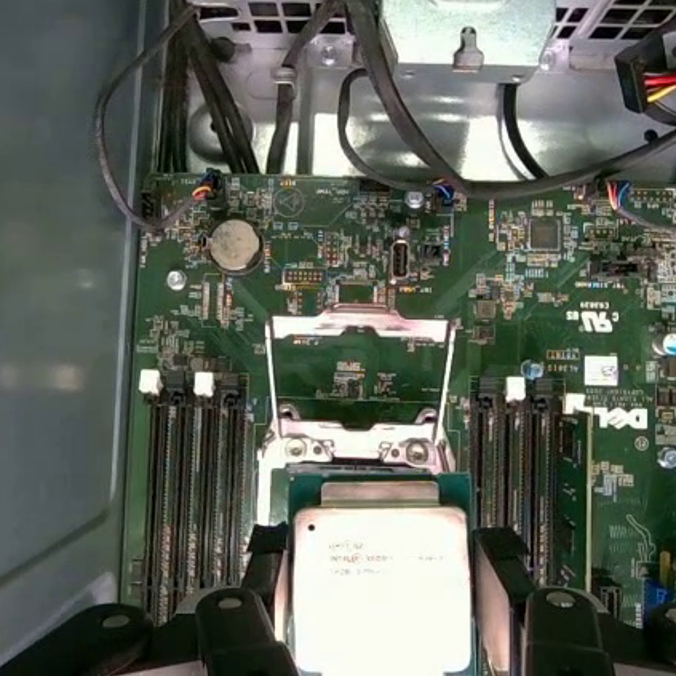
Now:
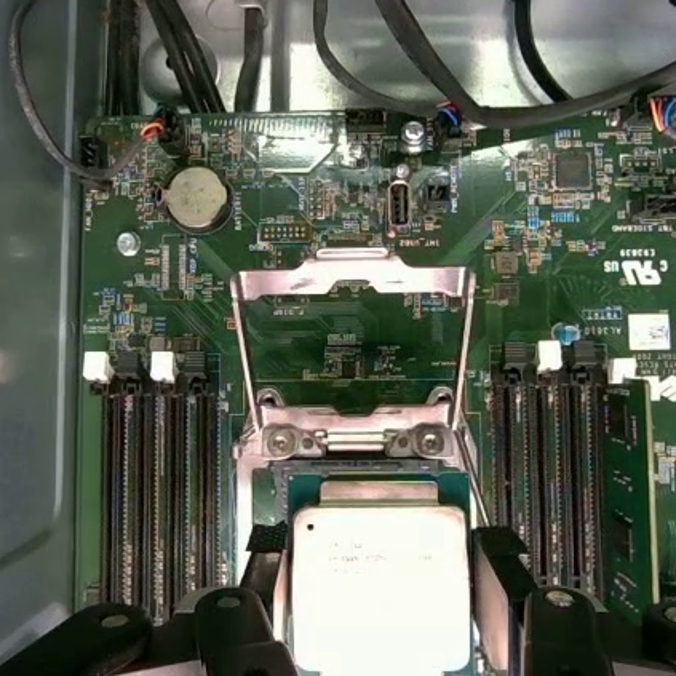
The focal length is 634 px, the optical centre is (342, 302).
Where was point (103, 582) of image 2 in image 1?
[146, 557]
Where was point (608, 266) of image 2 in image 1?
[569, 315]
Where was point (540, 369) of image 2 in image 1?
[508, 399]
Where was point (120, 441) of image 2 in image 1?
[164, 442]
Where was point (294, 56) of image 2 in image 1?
[318, 124]
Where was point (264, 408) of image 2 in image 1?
[283, 420]
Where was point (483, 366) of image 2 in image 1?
[463, 393]
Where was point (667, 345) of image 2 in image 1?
[615, 382]
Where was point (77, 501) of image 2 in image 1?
[127, 489]
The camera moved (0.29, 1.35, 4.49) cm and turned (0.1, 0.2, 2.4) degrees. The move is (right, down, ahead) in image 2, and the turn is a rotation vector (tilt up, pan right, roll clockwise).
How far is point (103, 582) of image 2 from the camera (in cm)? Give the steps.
In image 1: (146, 557)
Lens distortion: small
Without the rotation = (146, 557) rotated by (-0.1, -0.2, -2.4) degrees = (154, 567)
Parallax in x = 154 - 103 = 51 px
Pixels from centre = 154 - 342 = -188 px
Depth = (focal length * move right - pixels from centre * move ahead) / parallax = (634 * 0.29 - (-188) * 4.49) / 51 = (183.86 - (-844.12)) / 51 = 1027.98 / 51 = 20.2 cm
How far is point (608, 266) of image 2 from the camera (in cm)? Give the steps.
In image 1: (569, 315)
Lens distortion: small
Without the rotation = (569, 315) rotated by (-0.1, -0.2, -2.4) degrees = (567, 307)
Parallax in x = 567 - 608 = -41 px
Pixels from centre = 567 - 342 = 225 px
Depth = (focal length * move right - pixels from centre * move ahead) / parallax = (634 * 0.29 - 225 * 4.49) / (-41) = (183.86 - 1010.25) / (-41) = -826.39 / (-41) = 20.2 cm
